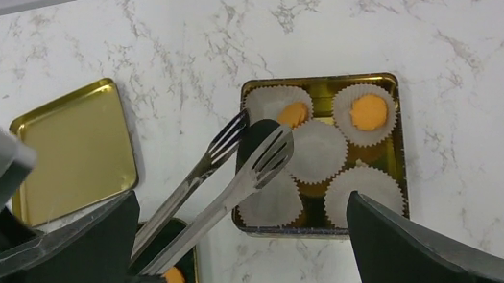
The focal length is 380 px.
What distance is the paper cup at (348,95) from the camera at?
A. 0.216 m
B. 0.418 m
B. 0.418 m
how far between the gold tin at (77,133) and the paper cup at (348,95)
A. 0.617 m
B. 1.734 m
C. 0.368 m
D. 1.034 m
C. 0.368 m
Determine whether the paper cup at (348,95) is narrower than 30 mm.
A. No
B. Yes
A. No
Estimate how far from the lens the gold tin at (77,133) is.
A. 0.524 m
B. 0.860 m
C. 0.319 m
A. 0.524 m
